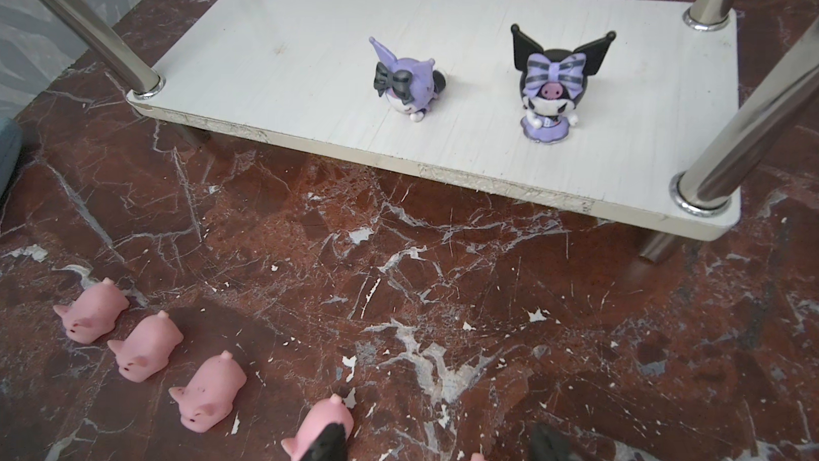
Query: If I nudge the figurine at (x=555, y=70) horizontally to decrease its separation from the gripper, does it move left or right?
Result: left
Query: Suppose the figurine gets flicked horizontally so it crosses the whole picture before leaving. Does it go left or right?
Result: left
